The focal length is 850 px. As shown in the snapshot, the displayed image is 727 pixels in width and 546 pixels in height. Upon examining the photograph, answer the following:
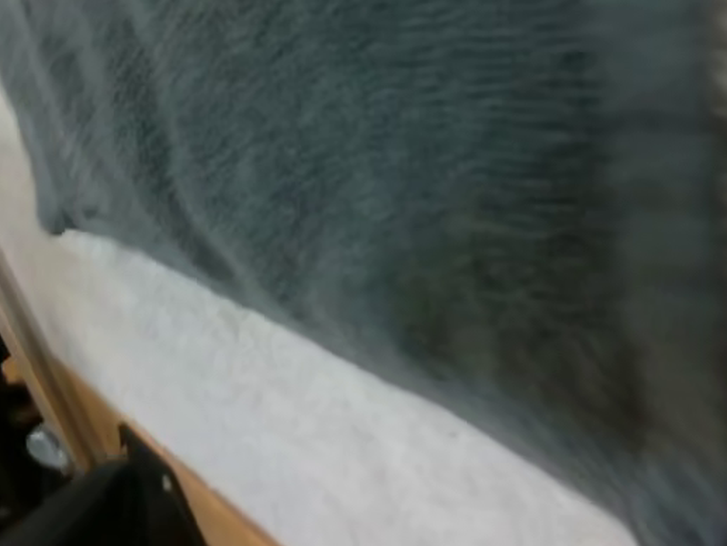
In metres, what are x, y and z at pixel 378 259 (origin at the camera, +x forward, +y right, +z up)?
(0.159, 0.003, 0.002)

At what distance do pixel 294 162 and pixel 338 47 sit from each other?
3.3 cm

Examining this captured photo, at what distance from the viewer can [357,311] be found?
0.175 meters

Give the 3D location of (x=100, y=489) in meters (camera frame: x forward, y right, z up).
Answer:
(0.095, -0.029, -0.024)

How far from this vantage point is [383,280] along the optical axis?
0.162 meters

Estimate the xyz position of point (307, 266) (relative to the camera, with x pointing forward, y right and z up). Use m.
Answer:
(0.184, -0.012, 0.001)

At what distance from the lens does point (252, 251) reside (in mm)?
197

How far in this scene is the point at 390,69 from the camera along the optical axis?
0.410 feet

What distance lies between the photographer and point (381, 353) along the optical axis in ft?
0.576

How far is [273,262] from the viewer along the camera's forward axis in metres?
0.194

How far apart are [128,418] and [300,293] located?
0.263 metres

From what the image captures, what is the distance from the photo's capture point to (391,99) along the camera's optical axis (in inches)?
5.04

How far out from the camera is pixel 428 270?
148 millimetres

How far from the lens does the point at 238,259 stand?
203 millimetres
